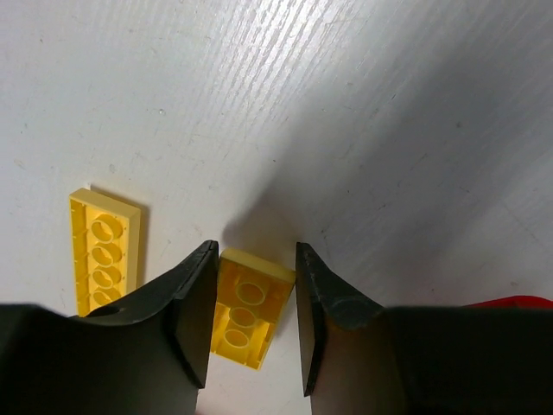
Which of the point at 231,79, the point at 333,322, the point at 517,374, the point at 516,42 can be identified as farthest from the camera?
the point at 231,79

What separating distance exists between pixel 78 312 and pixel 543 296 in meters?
0.238

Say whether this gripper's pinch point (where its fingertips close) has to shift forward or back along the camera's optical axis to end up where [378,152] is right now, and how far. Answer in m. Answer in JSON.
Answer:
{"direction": "back", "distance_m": 0.024}

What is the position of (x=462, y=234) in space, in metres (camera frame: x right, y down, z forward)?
(0.076, 0.009, 0.132)

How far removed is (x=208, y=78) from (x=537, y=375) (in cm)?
12.6

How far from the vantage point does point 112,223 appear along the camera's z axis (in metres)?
0.161

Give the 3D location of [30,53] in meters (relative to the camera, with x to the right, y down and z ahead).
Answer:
(-0.100, -0.066, 0.140)

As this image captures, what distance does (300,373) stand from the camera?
0.196 m

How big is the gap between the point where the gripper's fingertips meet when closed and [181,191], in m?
0.043

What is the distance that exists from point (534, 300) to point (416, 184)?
7.0 cm

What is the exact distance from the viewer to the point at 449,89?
0.360 feet

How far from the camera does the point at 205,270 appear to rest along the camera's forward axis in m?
0.116

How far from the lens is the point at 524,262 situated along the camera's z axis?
0.131 m

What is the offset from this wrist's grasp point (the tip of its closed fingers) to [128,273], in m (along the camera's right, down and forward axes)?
(-0.067, 0.015, 0.024)

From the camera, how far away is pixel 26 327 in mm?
38

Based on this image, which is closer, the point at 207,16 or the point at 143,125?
the point at 207,16

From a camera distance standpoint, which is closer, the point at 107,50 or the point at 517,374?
the point at 517,374

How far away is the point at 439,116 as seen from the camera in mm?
114

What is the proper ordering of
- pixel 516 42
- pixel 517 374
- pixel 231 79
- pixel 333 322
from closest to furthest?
pixel 517 374 → pixel 333 322 → pixel 516 42 → pixel 231 79

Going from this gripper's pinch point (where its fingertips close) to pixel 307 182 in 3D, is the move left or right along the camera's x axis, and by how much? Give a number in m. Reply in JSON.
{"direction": "right", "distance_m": 0.020}

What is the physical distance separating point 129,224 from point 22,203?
77mm

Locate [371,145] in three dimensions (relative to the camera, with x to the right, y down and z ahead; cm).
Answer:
(3.7, -2.4, 12.4)

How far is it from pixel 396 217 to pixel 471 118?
0.044 m

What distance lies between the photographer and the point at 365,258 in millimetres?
148

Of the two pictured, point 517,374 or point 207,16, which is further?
point 207,16

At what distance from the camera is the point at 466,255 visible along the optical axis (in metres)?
0.136

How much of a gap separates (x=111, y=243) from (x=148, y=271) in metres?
0.026
